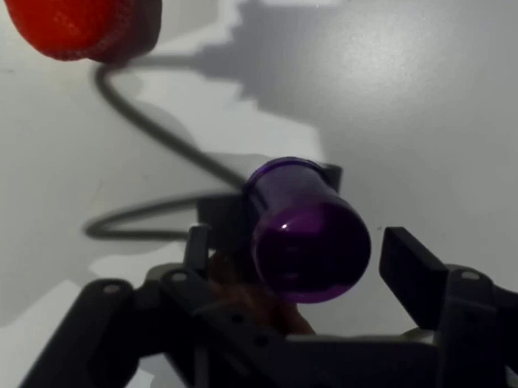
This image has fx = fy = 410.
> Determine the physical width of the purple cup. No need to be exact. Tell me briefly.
Somewhere near 4 centimetres.
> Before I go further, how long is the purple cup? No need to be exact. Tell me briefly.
7 centimetres.
